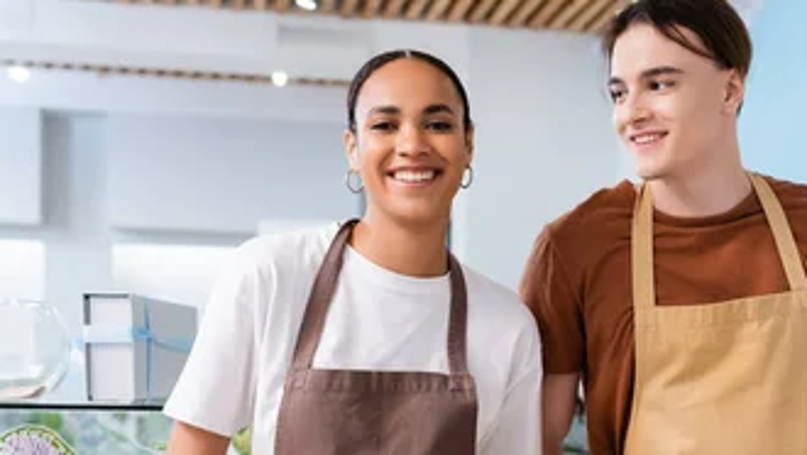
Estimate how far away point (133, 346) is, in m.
2.115
